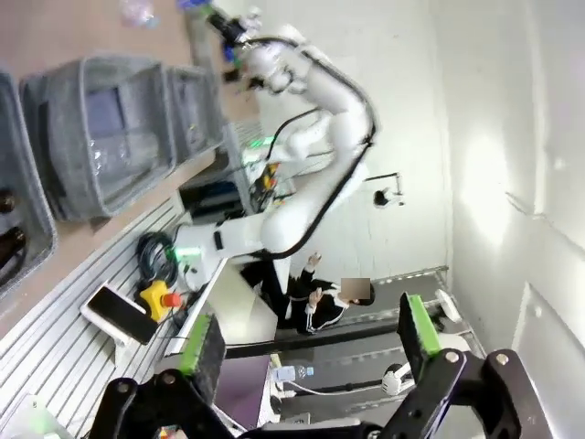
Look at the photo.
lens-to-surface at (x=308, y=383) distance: 286 cm
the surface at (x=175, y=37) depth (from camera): 84 cm
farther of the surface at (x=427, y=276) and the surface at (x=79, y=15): The surface at (x=427, y=276)
